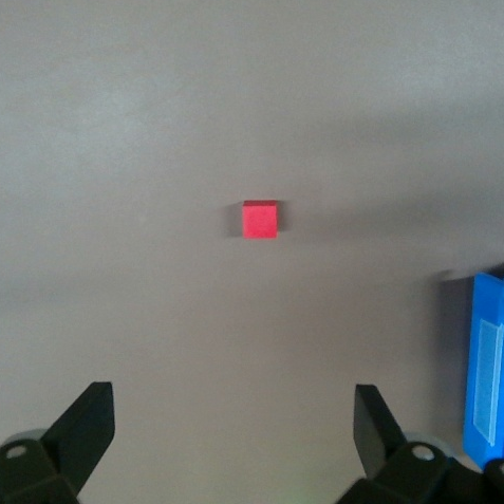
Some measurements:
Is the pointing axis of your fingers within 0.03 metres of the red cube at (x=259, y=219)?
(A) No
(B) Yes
(A) No
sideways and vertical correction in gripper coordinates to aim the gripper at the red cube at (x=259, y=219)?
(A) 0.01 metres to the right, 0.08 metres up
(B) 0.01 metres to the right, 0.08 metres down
(A) 0.01 metres to the right, 0.08 metres up
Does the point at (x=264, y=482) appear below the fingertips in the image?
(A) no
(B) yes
(B) yes
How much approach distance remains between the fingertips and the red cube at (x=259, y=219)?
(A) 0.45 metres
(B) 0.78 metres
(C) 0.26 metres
(C) 0.26 metres
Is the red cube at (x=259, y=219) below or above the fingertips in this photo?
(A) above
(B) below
(A) above
